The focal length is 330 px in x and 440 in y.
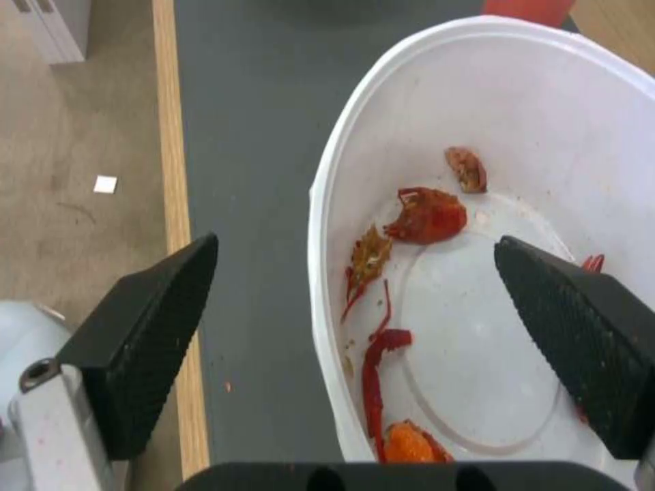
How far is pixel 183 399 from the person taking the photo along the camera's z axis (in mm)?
199

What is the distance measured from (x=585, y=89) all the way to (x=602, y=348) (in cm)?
17.8

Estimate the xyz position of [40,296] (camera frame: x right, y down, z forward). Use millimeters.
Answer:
(-847, 118, 958)

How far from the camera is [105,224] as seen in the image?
3.449ft

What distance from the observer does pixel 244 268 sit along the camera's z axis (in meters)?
0.226

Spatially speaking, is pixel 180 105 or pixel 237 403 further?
pixel 180 105

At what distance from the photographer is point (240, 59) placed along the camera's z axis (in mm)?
285

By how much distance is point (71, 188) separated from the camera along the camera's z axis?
107.5 cm

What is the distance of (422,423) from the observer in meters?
0.205

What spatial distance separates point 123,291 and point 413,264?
7.50 inches

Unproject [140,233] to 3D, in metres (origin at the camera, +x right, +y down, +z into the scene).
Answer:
(-0.609, -0.024, 1.059)

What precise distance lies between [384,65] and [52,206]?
4.156 feet

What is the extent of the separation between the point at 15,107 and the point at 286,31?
1369 millimetres

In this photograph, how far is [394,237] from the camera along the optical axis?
0.781ft

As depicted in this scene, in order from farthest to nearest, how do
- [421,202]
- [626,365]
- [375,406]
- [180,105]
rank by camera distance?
[180,105] > [421,202] > [375,406] > [626,365]

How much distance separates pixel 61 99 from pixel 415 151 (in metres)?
1.431

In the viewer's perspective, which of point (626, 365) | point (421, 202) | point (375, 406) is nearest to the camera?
point (626, 365)

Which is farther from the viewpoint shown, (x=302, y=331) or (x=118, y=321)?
(x=302, y=331)

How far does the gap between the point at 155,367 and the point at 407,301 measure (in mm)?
177

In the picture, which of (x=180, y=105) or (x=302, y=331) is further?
(x=180, y=105)

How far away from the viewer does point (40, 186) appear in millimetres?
1064

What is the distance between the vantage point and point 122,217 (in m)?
1.066

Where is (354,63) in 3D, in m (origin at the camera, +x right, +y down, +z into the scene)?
(0.023, -0.122, 0.297)
